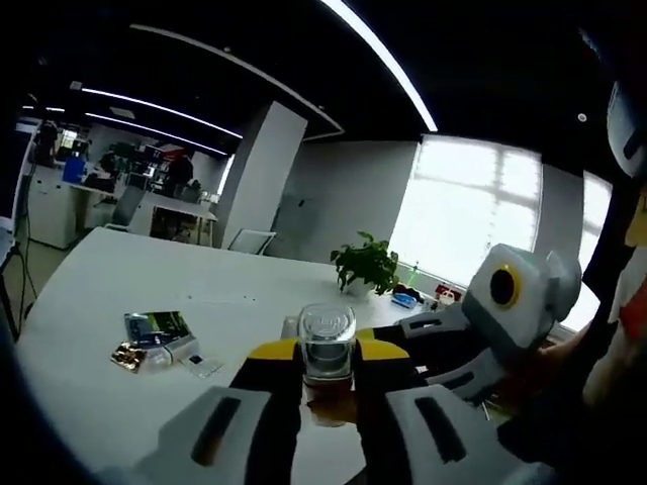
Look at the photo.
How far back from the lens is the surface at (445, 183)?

231.0 cm

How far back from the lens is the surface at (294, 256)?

369.5 cm

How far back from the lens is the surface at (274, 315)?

63.2 cm

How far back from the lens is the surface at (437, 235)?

231.1 cm

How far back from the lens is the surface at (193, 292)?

55.7 cm

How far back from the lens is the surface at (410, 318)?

14.8 cm

